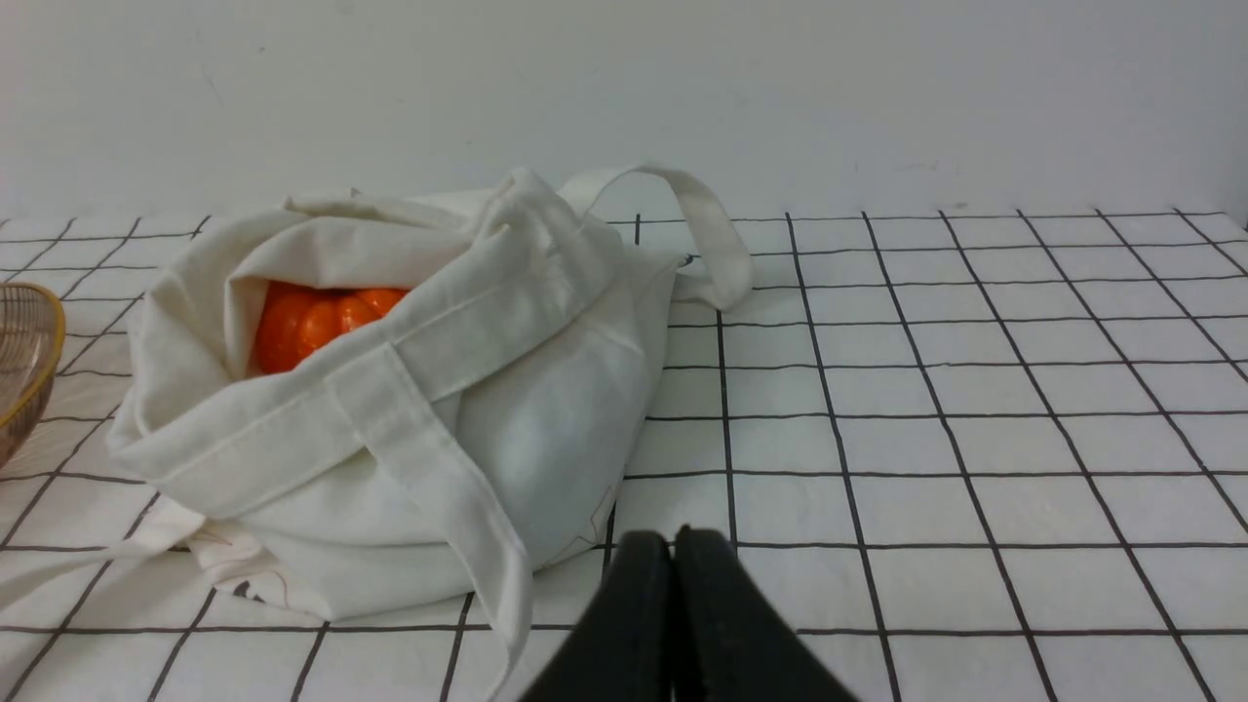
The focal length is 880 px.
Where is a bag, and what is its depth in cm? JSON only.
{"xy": [378, 479], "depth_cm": 27.3}
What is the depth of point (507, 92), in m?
0.543
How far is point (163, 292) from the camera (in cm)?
33.3
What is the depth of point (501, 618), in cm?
27.8
